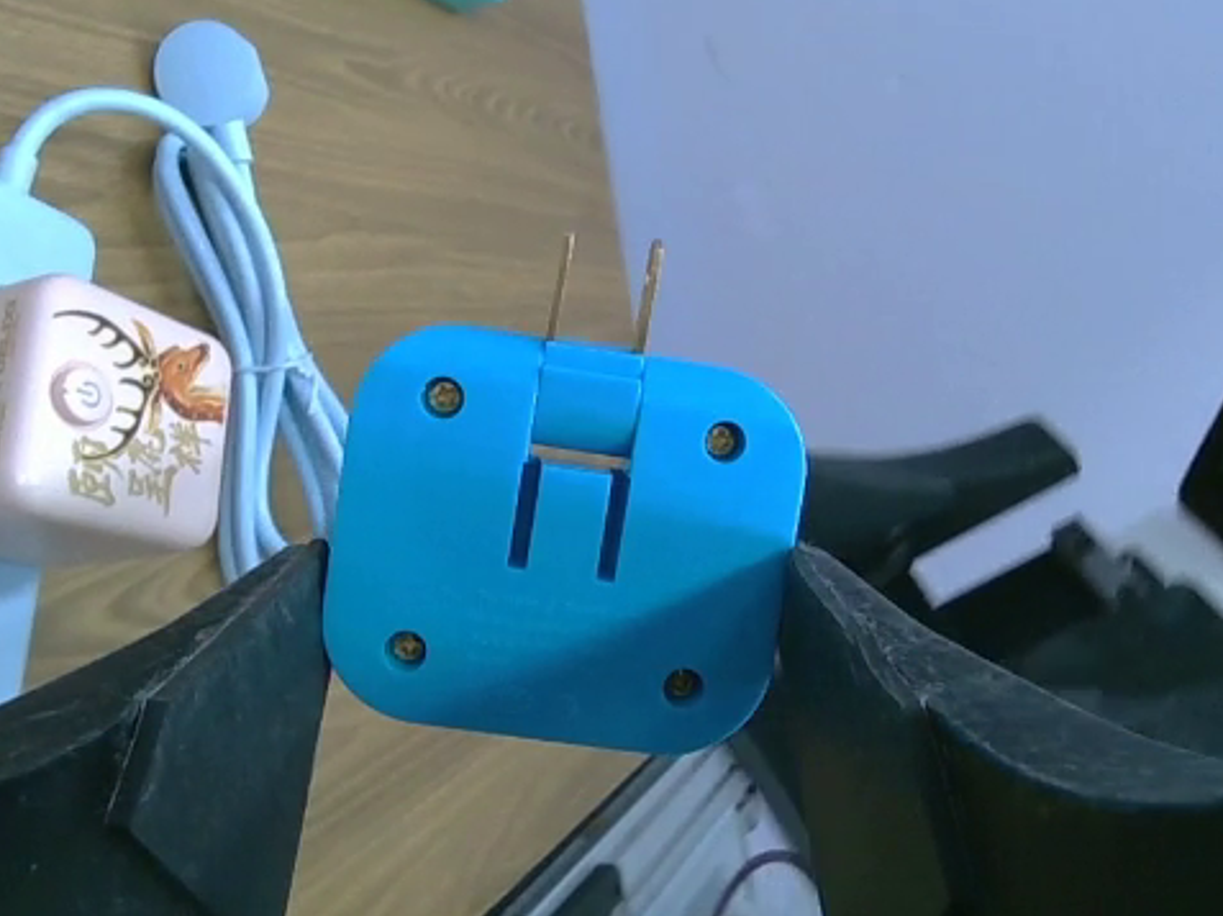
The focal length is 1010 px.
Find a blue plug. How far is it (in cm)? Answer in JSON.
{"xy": [570, 519], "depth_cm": 13.8}
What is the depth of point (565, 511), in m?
0.137
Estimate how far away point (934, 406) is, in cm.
66.7
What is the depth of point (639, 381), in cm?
13.8
